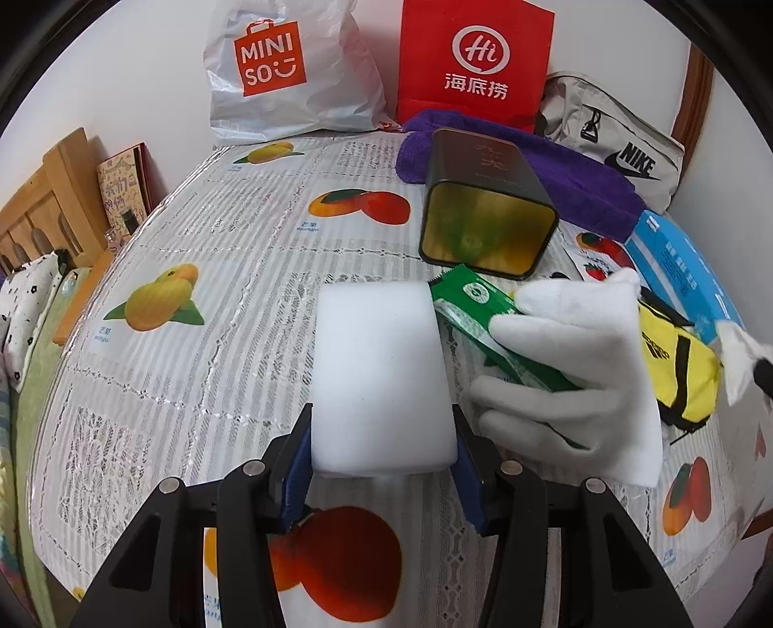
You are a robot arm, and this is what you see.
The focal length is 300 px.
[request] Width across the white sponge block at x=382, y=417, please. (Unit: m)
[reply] 0.049
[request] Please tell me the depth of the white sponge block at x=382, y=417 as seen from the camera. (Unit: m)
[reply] 0.098
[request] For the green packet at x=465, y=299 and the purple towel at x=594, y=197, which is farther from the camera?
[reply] purple towel
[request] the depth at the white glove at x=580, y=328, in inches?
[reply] 4.0
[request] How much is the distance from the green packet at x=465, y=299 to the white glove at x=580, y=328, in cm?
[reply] 7.2
